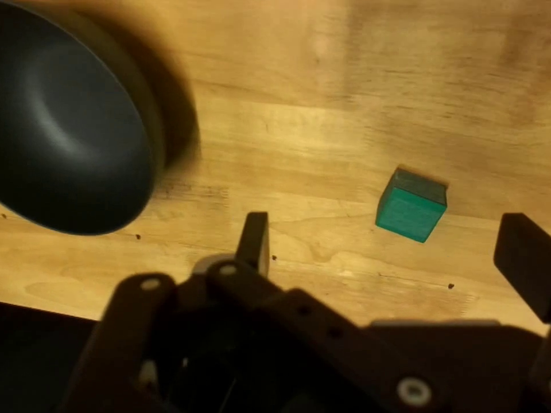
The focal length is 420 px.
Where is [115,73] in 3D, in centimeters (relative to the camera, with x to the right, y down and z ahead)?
(-9.6, -8.1, 26.4)

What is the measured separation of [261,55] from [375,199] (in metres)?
0.139

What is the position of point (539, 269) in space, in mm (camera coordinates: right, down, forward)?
(83, 20, 127)

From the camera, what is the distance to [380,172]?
32.0 cm

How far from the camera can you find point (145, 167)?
353 mm

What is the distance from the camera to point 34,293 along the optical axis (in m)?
0.533

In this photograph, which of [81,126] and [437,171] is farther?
[81,126]

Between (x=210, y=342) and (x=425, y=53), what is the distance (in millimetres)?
233

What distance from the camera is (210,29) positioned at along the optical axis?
29.9 cm

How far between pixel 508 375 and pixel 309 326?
39mm

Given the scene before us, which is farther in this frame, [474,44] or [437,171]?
[437,171]

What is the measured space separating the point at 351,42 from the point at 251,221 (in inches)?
7.13

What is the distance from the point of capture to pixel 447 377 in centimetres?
7.6

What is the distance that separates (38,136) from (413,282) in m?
0.343

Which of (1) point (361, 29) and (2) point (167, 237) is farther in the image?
(2) point (167, 237)

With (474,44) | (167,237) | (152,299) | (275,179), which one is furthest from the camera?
(167,237)

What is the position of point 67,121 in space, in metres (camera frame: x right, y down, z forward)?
(-0.172, -0.071, 0.366)

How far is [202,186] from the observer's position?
0.375 m

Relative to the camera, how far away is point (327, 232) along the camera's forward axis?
365 mm

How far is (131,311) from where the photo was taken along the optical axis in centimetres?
9.8

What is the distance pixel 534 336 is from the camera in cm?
8.6

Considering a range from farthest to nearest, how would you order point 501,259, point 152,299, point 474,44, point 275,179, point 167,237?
point 167,237 → point 275,179 → point 474,44 → point 501,259 → point 152,299
